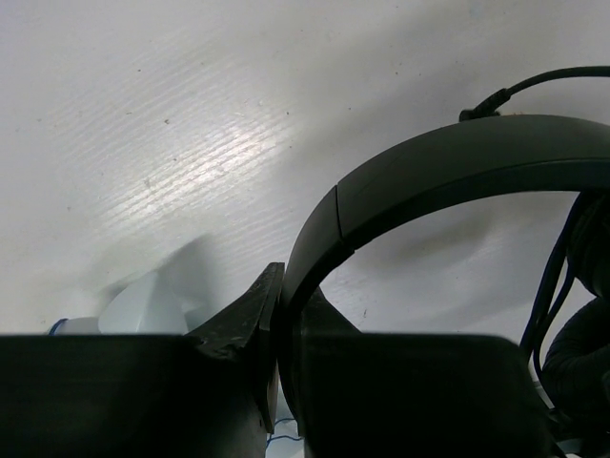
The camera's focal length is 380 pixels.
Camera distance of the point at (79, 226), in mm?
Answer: 244 mm.
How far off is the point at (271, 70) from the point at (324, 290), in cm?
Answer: 14.3 cm.
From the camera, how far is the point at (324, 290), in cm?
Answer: 25.6 cm.
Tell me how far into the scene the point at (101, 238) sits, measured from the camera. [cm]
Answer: 24.7 cm.
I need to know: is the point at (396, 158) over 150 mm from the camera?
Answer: Nope.
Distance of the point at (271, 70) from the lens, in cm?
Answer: 21.6 cm.
